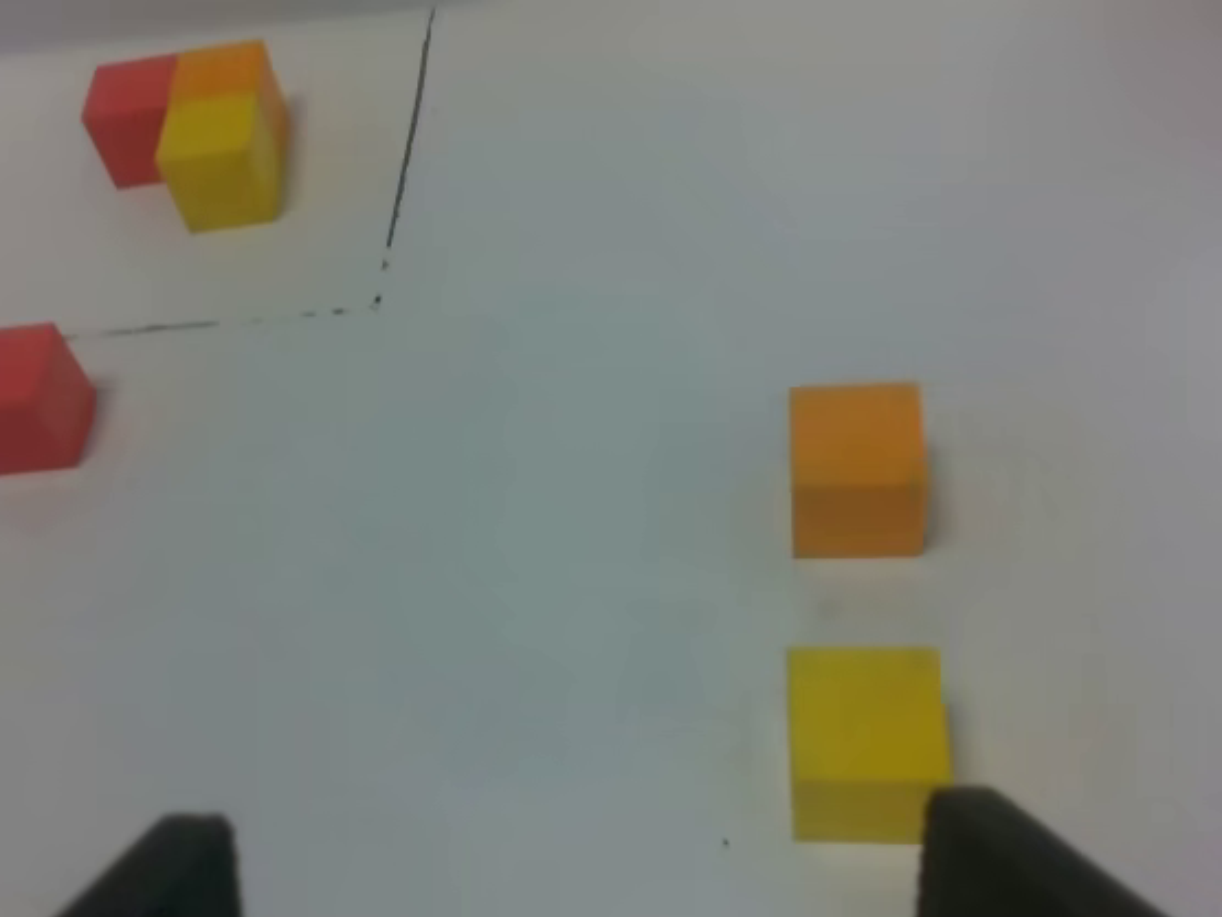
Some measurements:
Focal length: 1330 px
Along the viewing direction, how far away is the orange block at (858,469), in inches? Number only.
16.1
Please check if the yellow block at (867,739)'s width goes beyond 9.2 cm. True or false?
false
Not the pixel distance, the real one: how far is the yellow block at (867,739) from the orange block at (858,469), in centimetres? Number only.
9.3
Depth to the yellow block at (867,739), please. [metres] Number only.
0.353
